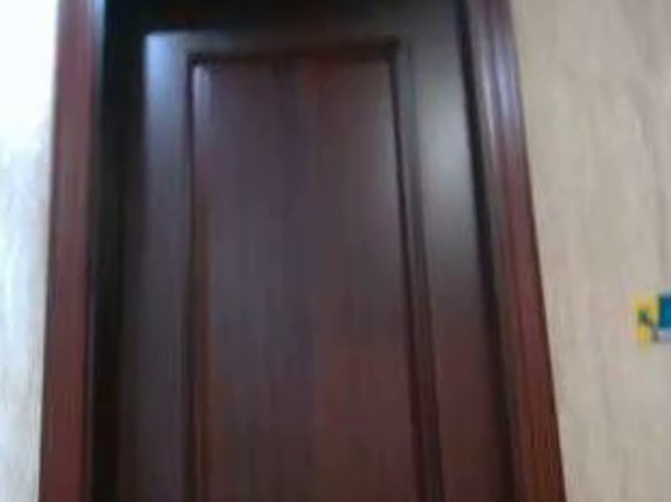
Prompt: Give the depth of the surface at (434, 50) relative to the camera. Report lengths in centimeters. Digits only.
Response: 141.6

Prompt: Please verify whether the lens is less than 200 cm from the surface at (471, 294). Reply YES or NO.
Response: YES

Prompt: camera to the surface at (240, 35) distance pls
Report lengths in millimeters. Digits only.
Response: 1448

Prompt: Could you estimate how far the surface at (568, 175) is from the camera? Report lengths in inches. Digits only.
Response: 48.3

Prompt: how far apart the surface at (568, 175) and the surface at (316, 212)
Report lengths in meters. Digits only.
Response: 0.459

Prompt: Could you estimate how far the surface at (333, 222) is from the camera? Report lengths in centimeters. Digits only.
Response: 132.5

